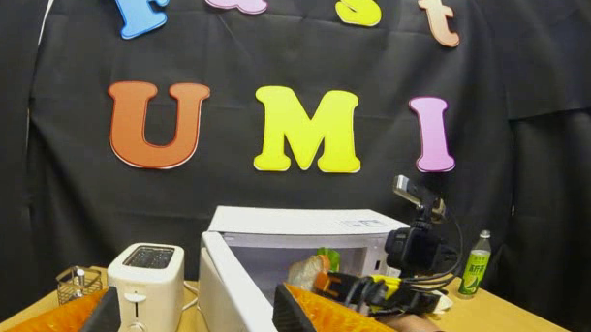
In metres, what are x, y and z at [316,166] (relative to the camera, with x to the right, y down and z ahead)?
(0.065, 0.000, 0.952)

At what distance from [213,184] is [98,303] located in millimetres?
775

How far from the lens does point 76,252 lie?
733 millimetres

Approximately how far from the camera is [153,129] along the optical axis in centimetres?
82.0

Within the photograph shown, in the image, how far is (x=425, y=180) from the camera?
101.2 cm

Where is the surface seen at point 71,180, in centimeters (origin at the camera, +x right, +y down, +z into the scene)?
(-62.6, 5.3, 70.8)

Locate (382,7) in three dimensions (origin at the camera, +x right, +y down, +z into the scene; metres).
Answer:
(0.379, -0.664, 1.019)

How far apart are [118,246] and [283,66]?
80.5cm

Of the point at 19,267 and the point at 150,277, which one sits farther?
the point at 19,267

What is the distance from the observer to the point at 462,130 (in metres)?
1.051

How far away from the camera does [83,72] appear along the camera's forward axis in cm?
74.3

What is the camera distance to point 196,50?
0.865m

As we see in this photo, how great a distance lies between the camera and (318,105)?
95.6 centimetres

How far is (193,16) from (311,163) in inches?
25.77

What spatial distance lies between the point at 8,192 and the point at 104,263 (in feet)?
1.271

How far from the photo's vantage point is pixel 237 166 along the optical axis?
0.889 metres

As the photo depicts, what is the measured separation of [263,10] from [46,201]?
998 mm

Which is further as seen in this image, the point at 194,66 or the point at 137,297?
the point at 194,66

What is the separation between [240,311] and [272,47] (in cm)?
90.1

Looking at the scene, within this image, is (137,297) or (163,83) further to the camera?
(163,83)

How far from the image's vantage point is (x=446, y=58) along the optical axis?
41.31 inches
